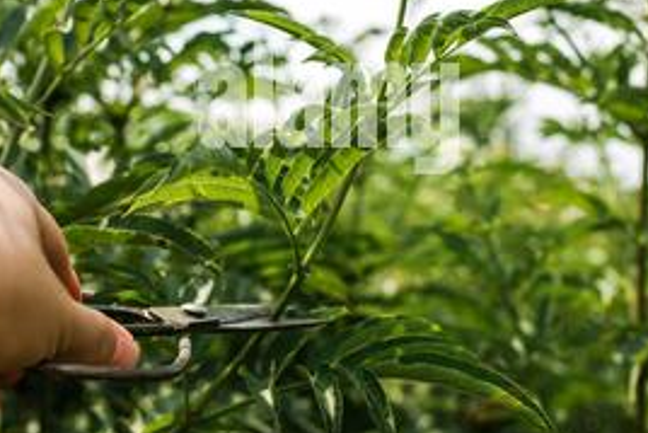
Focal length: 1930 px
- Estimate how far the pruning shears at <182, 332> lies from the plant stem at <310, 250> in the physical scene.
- Approximately 16.5 cm
